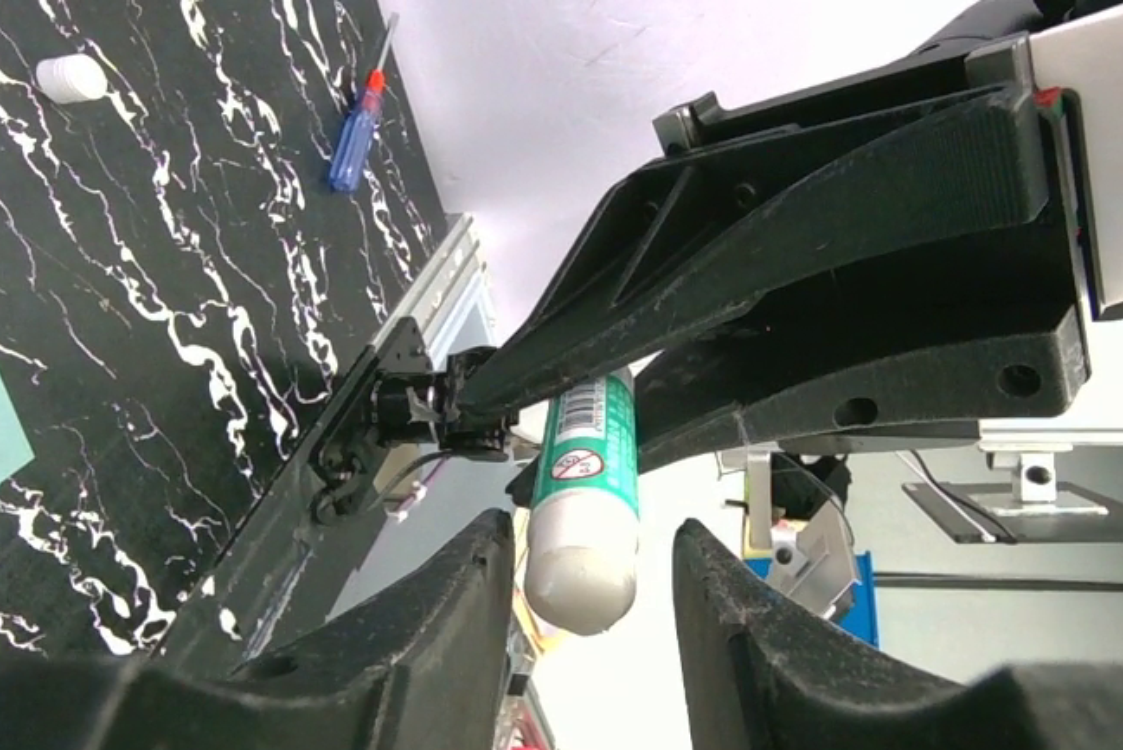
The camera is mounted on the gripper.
Prompt: Would you mind estimating how wide the green-and-white cylindrical plastic glue stick is (centimetres)?
Response: 1.8

Prompt: How far would I have to move to get from the green-and-white cylindrical plastic glue stick at x=585, y=492 to the small white cap at x=71, y=82 in a straight line (centimetres)?
Response: 38.7

Prompt: Between the green-and-white cylindrical plastic glue stick and the small white cap at x=71, y=82, which is further from where the shot was taken?
Response: small white cap

